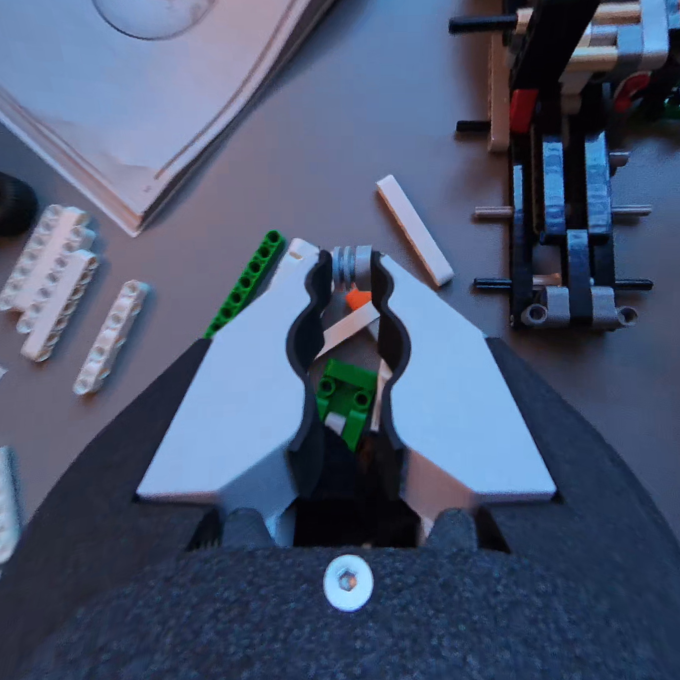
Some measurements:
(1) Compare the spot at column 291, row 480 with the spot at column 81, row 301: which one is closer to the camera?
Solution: The spot at column 291, row 480, I think.
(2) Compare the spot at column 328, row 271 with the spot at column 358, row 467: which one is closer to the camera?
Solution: The spot at column 328, row 271, I think.
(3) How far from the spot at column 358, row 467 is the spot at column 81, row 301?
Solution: Looks like 0.153 m.
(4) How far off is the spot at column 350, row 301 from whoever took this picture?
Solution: It's 0.176 m away.
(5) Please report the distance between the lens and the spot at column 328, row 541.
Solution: Maybe 0.178 m.
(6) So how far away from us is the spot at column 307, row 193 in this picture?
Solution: About 0.186 m from the camera.
